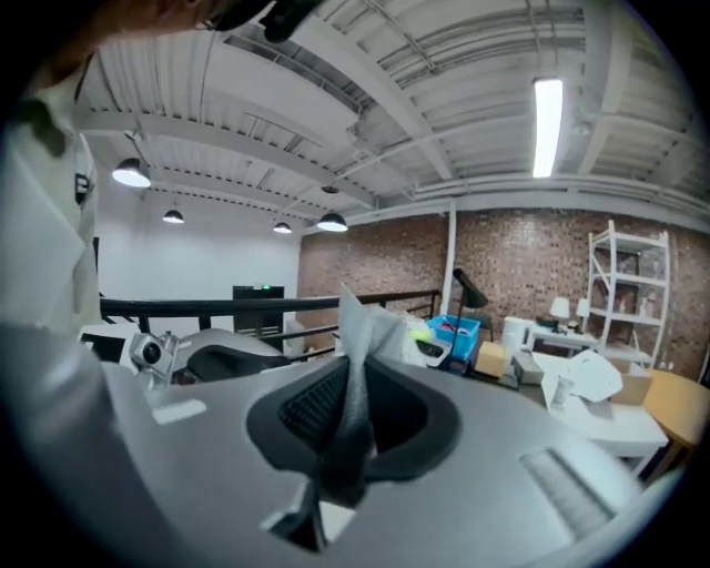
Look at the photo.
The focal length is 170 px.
Report the depth value at the cloth seen at <358, 332>. Measure in m. Roughly is fine.
Answer: About 0.1 m
Which object, the surface at <442, 254> or the surface at <283, 201>, has more distance to the camera?
Answer: The surface at <283, 201>
Which one's further back, the surface at <467, 354> or the surface at <363, 257>?
Answer: The surface at <363, 257>
camera to the surface at <418, 185> distance pls
Measure in m. Roughly is fine.
Answer: About 2.5 m
Range to the surface at <373, 232> in m? Roughly is fine.
Answer: About 3.8 m
